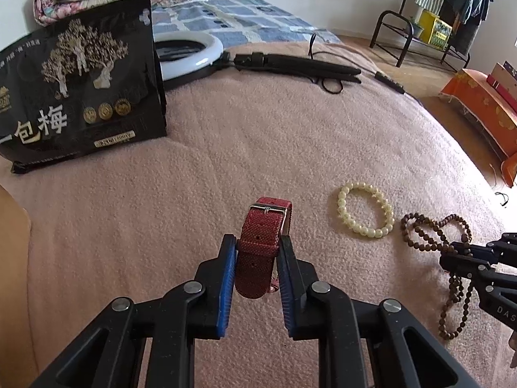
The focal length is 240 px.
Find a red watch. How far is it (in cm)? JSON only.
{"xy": [260, 247], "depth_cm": 11.2}
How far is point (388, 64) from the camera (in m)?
1.344
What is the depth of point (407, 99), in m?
0.368
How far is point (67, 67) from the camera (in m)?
0.152
